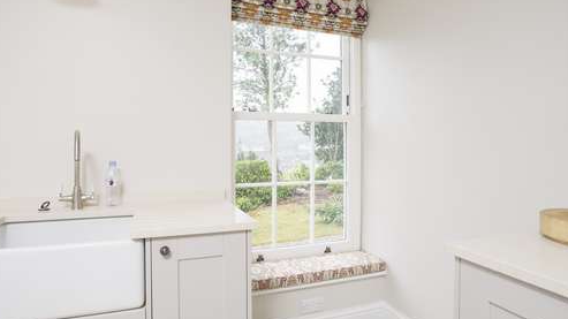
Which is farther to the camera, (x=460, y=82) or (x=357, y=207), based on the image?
(x=357, y=207)

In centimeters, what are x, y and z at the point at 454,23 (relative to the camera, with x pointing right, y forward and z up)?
(84, 172, 67)

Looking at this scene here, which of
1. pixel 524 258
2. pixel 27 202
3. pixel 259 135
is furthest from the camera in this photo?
pixel 259 135

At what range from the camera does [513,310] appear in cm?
82

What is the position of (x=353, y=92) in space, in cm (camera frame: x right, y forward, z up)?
(48, 246, 47)

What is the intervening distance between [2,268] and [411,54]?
2.09 meters

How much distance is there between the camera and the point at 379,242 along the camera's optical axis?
2349 millimetres

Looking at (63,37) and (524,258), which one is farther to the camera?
(63,37)

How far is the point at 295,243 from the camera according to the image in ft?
7.76

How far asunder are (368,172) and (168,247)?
1.53 m

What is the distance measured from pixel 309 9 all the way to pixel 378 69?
0.59 metres

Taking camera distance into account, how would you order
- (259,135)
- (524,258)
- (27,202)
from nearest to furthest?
(524,258) < (27,202) < (259,135)

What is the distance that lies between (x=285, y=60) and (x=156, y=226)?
141 centimetres

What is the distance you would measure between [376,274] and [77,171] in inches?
71.1

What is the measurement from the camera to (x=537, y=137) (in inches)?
54.3

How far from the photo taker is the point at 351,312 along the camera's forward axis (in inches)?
87.3

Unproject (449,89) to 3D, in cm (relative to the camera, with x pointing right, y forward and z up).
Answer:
(83, 176, 35)

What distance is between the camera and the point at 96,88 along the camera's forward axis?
1759mm

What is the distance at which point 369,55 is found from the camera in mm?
2386

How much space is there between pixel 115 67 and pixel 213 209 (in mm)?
891

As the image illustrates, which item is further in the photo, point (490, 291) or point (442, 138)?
point (442, 138)

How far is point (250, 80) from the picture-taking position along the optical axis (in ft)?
7.22

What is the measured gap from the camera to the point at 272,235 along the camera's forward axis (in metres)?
2.30
